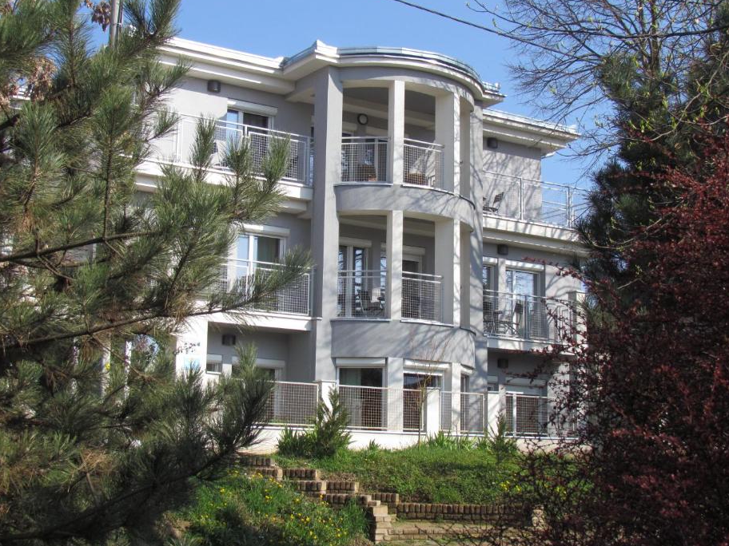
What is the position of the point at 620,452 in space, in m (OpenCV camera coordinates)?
(1.61, 1.12, 6.04)

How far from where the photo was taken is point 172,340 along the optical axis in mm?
8124

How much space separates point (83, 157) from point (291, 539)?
26.9 ft

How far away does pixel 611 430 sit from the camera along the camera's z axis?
613 cm

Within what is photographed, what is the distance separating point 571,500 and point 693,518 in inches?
49.8

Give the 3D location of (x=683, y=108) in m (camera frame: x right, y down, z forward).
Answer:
(3.82, -1.96, 11.50)

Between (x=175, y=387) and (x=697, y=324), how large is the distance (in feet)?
12.1

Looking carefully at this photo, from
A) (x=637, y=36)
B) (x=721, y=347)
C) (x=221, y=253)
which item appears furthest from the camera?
(x=637, y=36)

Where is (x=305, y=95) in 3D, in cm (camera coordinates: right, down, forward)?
(-154, -466, 2523)

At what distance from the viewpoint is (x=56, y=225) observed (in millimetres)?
7038

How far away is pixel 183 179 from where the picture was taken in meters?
6.90

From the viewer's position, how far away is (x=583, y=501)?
6101 mm

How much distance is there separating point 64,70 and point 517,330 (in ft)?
70.8

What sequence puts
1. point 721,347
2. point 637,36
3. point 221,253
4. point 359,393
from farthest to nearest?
point 359,393
point 637,36
point 221,253
point 721,347

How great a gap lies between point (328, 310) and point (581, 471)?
1707cm

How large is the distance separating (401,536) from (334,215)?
1029cm

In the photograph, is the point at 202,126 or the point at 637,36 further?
the point at 637,36

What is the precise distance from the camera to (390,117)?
24.0 metres

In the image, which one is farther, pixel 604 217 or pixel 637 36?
pixel 604 217

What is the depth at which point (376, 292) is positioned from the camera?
2394cm

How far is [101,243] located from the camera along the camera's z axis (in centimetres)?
714

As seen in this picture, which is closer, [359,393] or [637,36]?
[637,36]

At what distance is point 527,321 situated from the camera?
91.0 feet
